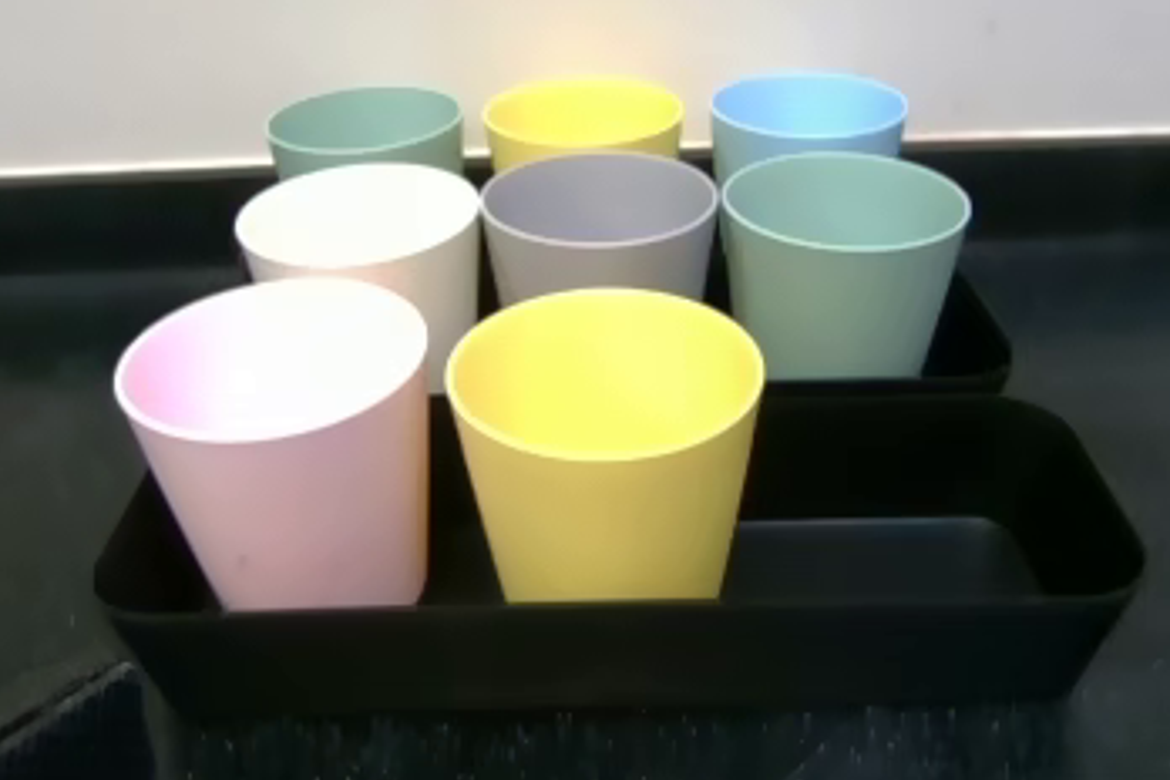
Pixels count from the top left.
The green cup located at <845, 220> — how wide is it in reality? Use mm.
About 65 mm.
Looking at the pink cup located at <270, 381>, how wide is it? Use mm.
67 mm or so.
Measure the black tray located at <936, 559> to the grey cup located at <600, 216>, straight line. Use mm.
I get 156 mm.
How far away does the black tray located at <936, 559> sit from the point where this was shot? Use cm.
The black tray located at <936, 559> sits about 33.1 cm away.
